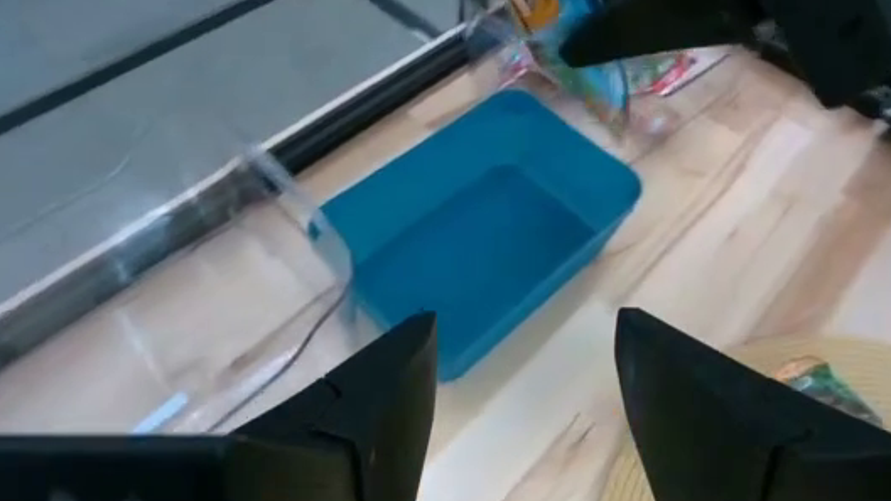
Question: Checking: how far is the tray at pixel (478,245) from my camera right now? In millimetres, please. Roughly is fine.
Answer: 398 mm.

Question: Does the tray at pixel (478,245) lie on the left-hand or right-hand side of the gripper?
Answer: Left.

